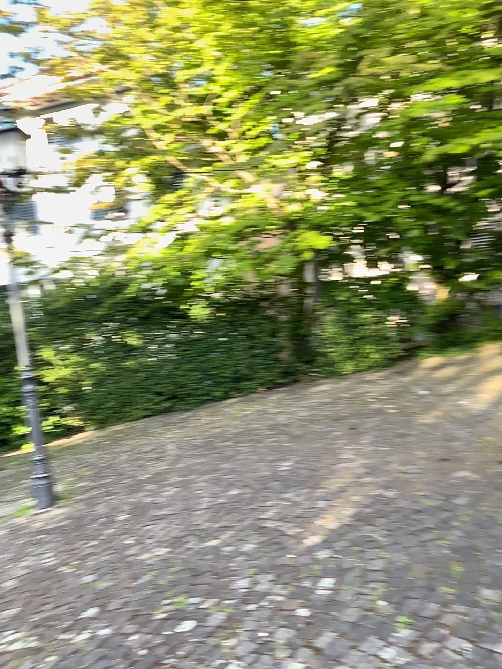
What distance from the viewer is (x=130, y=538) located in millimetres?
3721

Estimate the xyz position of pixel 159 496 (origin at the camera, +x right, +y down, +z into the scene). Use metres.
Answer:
(-0.75, 1.40, 4.58)

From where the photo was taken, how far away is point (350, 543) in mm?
2934

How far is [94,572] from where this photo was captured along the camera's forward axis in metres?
3.26

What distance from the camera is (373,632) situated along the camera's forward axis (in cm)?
214

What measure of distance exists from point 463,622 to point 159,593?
1.48 meters

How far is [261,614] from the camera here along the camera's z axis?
2447mm

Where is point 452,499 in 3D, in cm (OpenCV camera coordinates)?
(119, 101, 326)

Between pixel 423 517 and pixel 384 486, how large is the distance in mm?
652

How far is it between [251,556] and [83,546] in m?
1.35

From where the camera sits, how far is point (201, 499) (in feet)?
14.1

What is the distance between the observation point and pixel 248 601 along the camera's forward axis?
8.47 feet

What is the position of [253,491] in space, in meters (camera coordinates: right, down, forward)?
(0.03, 1.26, 4.25)

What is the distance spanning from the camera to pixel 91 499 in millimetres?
4984

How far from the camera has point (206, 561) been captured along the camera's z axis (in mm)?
3105
